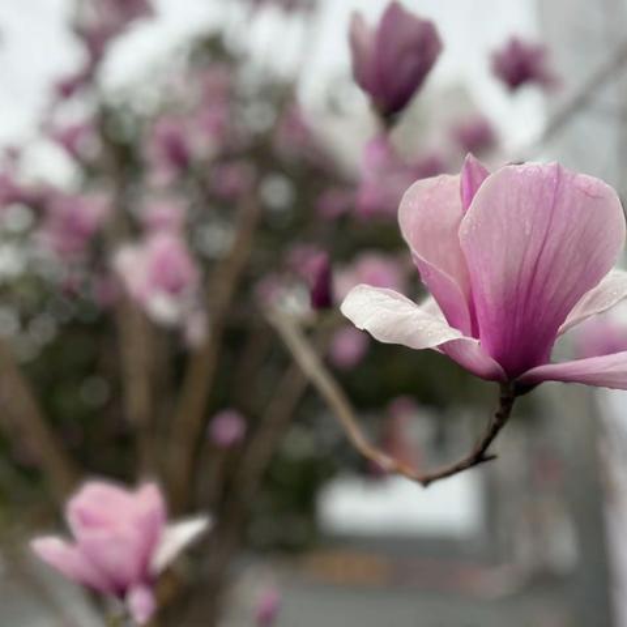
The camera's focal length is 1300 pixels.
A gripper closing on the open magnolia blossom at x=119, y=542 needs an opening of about 4.6 inches.
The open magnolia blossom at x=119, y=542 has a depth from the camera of 35.9 inches.
